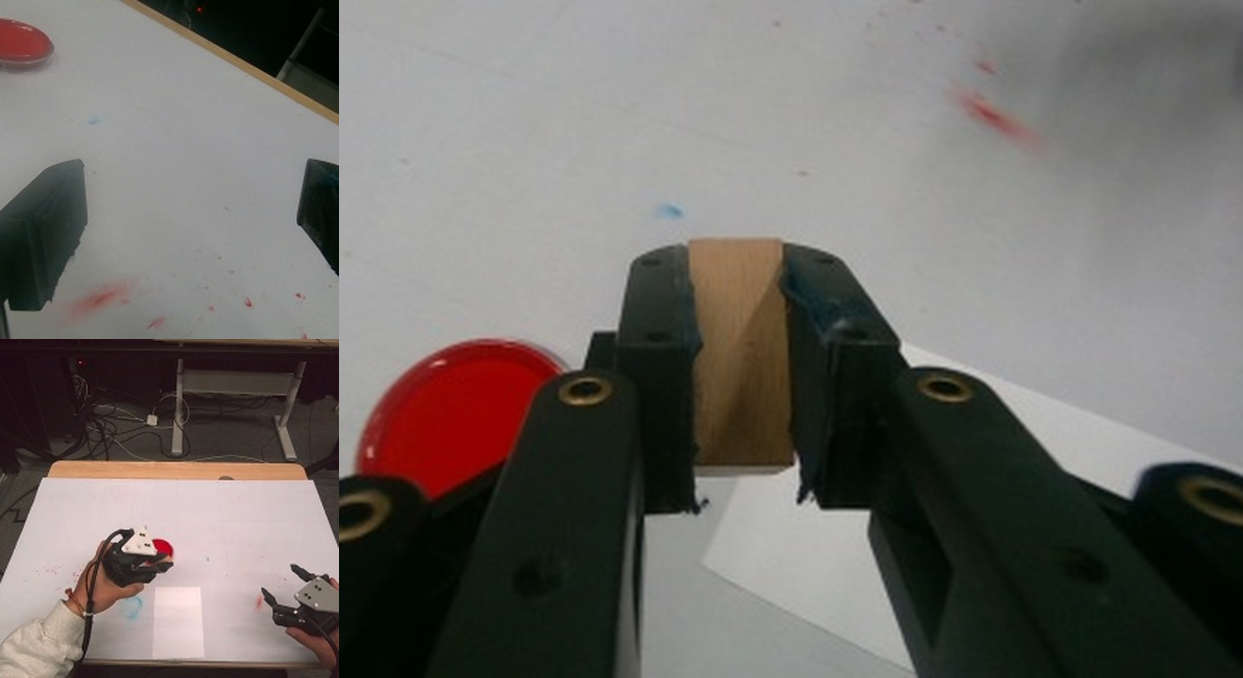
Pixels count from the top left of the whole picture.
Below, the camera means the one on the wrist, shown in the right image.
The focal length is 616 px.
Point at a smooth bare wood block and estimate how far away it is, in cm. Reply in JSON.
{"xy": [741, 346], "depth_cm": 10.0}
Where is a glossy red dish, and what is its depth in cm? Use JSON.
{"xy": [450, 414], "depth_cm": 20.8}
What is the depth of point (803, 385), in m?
0.093
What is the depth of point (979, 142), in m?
0.267
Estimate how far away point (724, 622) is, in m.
0.184
